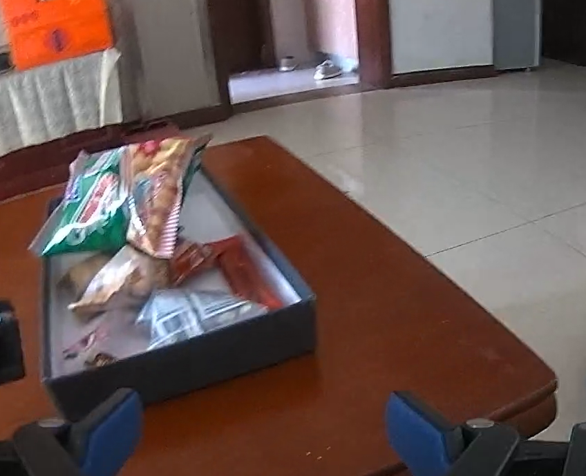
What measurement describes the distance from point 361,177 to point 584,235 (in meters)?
0.765

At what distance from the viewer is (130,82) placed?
90.12 inches

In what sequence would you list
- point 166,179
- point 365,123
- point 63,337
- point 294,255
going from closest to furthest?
point 63,337 < point 166,179 < point 294,255 < point 365,123

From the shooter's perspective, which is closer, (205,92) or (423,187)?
(423,187)

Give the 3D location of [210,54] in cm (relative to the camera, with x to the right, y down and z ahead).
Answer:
(-39.9, -91.5, 239.1)

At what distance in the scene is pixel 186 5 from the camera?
2232 millimetres

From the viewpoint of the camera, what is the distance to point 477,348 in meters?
0.289

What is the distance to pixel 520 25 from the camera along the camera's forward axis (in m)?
3.095

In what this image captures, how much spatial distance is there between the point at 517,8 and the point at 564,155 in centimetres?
178.5

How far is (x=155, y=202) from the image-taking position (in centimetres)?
34.0

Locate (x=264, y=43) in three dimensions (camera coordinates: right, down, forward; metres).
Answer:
(-0.207, -1.495, 3.722)

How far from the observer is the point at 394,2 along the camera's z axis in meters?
2.671

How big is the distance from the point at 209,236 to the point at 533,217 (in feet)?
4.032

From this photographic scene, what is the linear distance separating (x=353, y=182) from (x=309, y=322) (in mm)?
1446

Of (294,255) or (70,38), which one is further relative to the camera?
(70,38)

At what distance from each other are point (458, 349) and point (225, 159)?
17.50 inches

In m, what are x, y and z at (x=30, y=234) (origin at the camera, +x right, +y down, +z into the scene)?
(-0.298, -0.007, 0.528)

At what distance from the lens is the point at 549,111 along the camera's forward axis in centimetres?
237.2

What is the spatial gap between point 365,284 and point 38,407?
0.241 m

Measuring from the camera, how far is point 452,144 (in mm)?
1981

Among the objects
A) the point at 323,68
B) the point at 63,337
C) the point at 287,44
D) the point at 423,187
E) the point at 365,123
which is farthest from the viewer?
the point at 287,44

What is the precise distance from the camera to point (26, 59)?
5.720ft

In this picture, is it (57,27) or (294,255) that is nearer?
(294,255)
